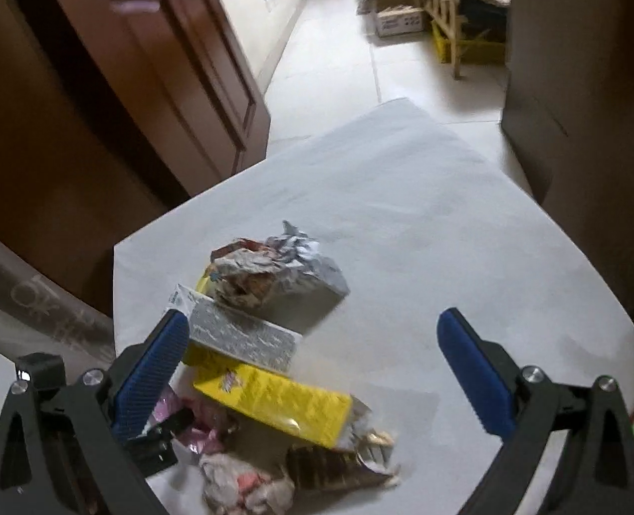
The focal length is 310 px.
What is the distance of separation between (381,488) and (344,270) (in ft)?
0.72

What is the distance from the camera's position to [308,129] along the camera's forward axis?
1.21m

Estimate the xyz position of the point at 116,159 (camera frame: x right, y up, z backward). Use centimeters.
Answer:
(-35.0, 16.3, -43.0)

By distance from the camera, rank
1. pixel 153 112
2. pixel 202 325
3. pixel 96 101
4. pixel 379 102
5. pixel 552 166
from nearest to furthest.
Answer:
1. pixel 202 325
2. pixel 96 101
3. pixel 153 112
4. pixel 552 166
5. pixel 379 102

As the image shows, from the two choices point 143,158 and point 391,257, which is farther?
point 143,158

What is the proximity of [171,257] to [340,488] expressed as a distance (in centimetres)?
34.5

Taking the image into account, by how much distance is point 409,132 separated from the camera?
0.40 meters

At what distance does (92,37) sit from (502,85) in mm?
1520

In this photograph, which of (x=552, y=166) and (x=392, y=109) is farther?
(x=552, y=166)

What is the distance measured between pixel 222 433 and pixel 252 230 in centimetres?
24.0

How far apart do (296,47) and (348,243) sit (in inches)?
80.28

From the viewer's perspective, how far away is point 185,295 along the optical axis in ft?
0.74

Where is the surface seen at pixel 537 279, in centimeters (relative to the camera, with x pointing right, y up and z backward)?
(22.4, -2.8, -25.3)

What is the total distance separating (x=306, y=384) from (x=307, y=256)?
0.12 metres

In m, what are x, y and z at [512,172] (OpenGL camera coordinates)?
(0.665, 0.272, -0.859)

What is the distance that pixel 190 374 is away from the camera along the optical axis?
0.29m

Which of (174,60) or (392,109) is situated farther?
(174,60)

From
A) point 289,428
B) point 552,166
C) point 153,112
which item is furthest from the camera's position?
point 552,166

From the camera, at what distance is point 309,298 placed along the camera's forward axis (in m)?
0.31

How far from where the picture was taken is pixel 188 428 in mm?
238

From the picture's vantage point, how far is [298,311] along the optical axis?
1.008 ft

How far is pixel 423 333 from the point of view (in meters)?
0.27

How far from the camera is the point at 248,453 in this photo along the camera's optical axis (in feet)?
0.78
